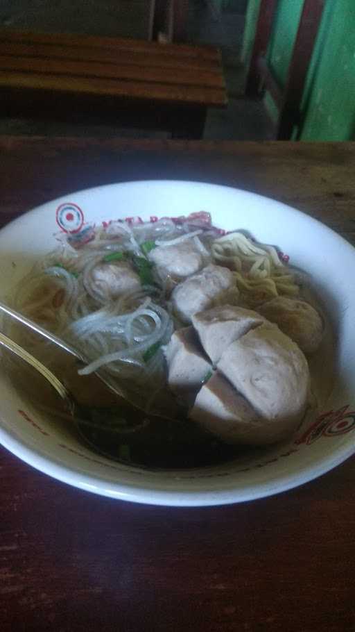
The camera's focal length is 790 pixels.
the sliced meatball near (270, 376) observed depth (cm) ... 40
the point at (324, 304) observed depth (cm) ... 49
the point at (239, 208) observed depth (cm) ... 53
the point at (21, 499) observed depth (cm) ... 41
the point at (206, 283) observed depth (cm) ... 49
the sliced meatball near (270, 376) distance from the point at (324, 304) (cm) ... 10
